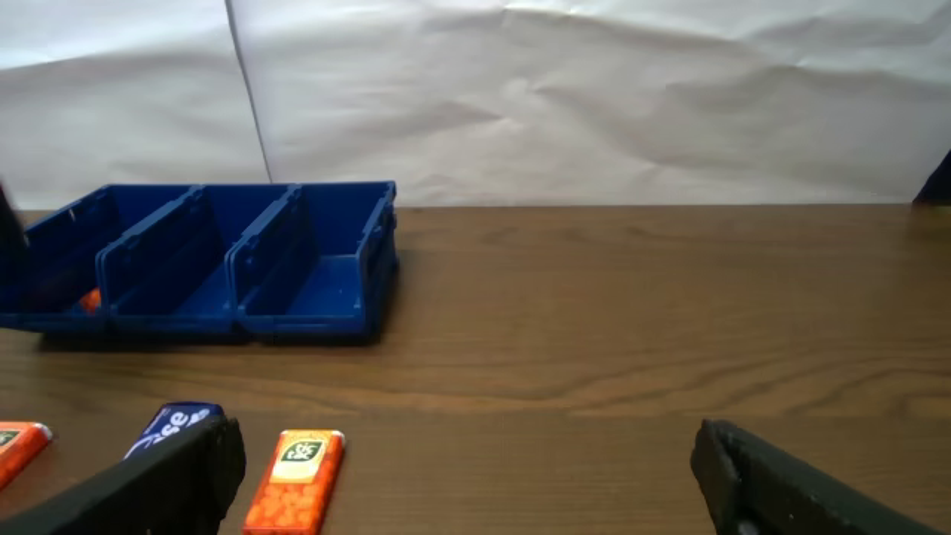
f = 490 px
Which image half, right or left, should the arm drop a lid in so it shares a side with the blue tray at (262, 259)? Left.
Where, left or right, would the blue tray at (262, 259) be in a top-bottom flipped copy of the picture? Left.
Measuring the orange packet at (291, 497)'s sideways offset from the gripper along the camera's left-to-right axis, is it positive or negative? Negative.
